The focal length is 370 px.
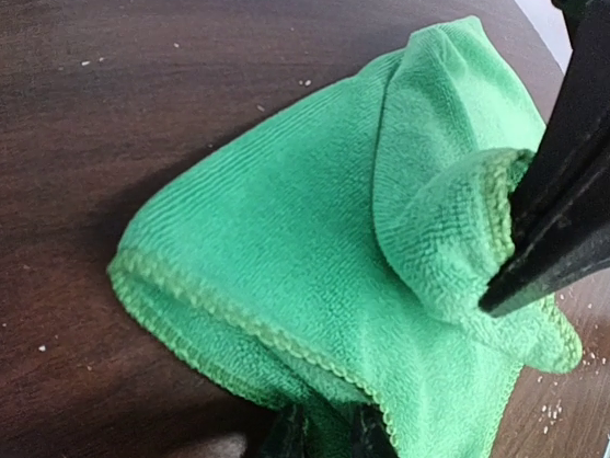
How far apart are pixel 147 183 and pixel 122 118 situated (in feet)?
0.08

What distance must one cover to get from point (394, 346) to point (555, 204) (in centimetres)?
6.4

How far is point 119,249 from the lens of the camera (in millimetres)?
81

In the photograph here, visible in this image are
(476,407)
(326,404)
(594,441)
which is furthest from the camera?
(594,441)

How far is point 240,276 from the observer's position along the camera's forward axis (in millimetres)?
93

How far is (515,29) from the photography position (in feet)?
1.29

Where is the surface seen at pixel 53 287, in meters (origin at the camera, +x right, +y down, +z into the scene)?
(-0.063, 0.014, 0.077)

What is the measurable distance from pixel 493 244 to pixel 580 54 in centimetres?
4.8

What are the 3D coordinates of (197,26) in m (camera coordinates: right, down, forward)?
(-0.042, -0.078, 0.125)

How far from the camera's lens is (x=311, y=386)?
9.2cm

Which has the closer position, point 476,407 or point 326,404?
point 326,404

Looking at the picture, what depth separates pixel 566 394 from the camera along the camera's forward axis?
0.580 feet

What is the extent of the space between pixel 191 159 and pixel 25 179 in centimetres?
5.0

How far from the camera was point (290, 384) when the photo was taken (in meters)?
0.09

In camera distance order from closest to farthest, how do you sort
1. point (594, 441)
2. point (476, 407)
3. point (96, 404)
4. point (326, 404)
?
point (96, 404)
point (326, 404)
point (476, 407)
point (594, 441)

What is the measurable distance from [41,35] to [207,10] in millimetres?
67

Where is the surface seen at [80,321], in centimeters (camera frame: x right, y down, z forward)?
(-5.6, 2.3, 7.8)

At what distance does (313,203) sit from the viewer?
0.377 ft

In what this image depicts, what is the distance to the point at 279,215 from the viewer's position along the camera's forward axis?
10.8 centimetres

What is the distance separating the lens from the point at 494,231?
71mm

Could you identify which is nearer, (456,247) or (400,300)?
(456,247)

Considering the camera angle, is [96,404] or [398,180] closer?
[96,404]

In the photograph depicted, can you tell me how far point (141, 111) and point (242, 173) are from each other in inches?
1.52
